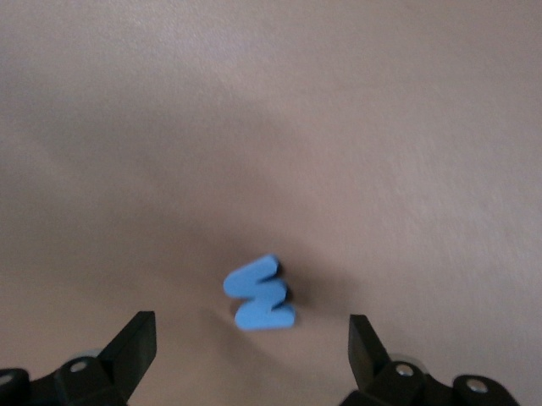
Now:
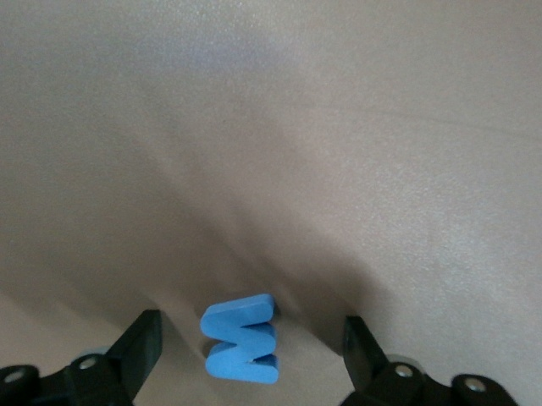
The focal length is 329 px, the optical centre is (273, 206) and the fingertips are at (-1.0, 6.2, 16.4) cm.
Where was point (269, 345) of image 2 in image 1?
[281, 293]
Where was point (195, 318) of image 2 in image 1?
[219, 285]
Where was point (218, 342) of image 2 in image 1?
[241, 300]
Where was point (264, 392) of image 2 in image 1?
[286, 336]
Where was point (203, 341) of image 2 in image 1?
[229, 302]
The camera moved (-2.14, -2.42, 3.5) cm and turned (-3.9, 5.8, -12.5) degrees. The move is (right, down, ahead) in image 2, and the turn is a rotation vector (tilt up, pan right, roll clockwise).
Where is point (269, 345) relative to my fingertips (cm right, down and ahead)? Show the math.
In image 1: (281, 293)
Lens distortion: small
Corrected for the turn = (281, 293) rotated by (3.9, -5.8, 12.5) degrees = (232, 266)
Shift in y = 266 - 345 = -79 px
Pixels from centre = 266 - 206 = 60 px
Depth = (focal length * move down - pixels from centre * move ahead) / shift = (329 * (-2.42) - 60 * 3.5) / (-79) = (-796.18 - 210) / (-79) = -1006.18 / (-79) = 12.7 cm
Right of the camera = (x - centre x) * depth / focal length = (269 - 273) * 12.7 / 329 = -0.2 cm
Down from the camera = (y - centre y) * depth / focal length = (345 - 206) * 12.7 / 329 = 5.4 cm
From the fingertips = (right, down, depth) - fingertips = (-0.2, 5.4, 12.7) - (-1.0, 6.2, 16.4) = (0.8, -0.8, -3.7) cm
Is that point where the fingertips would close? maybe
